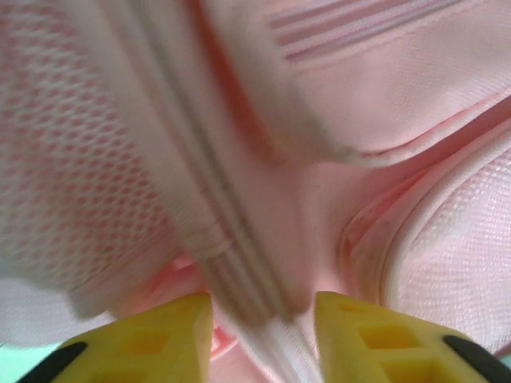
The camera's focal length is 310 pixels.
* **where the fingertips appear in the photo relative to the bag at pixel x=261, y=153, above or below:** below
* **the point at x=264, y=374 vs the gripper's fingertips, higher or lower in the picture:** lower
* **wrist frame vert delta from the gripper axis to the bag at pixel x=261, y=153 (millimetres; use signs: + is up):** 43
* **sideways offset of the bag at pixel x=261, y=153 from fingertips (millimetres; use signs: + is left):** 1
